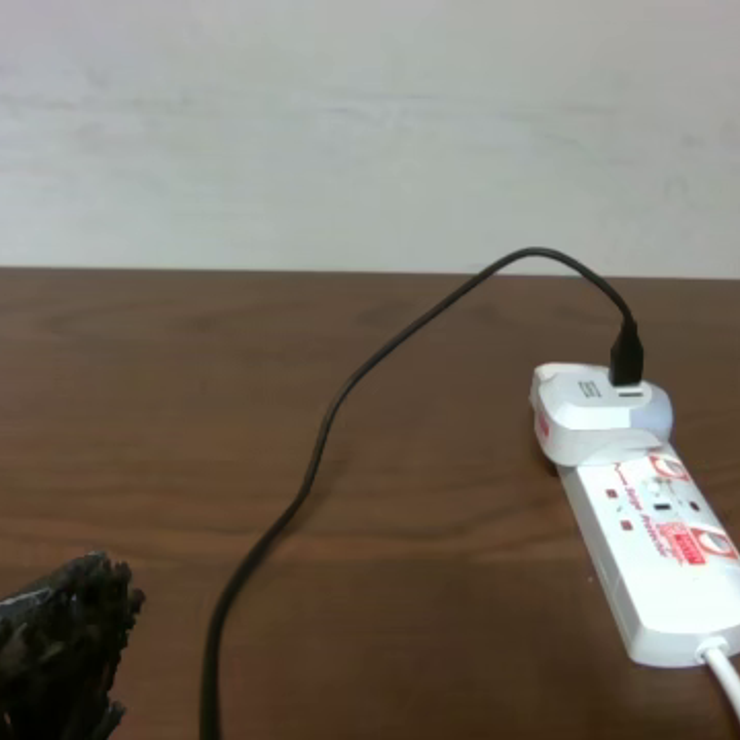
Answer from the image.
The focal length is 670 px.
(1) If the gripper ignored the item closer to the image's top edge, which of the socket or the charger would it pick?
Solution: the socket
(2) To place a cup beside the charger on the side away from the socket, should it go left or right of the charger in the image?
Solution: left
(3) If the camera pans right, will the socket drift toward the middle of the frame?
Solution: yes
